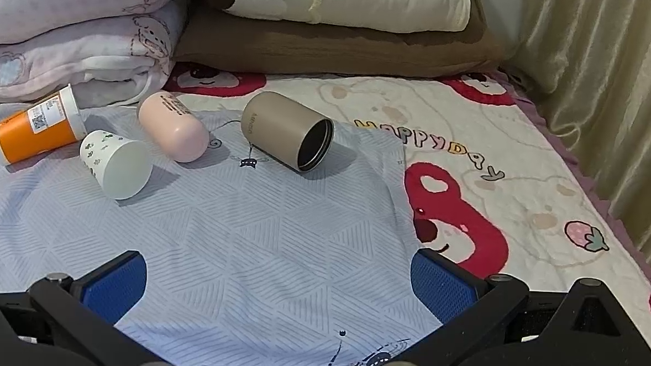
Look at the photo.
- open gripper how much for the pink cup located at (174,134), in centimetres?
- 6.1 centimetres
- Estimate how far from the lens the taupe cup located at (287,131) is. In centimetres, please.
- 49.0 centimetres
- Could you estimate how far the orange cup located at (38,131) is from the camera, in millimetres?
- 475 millimetres
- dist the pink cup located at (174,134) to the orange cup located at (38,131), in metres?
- 0.189 metres
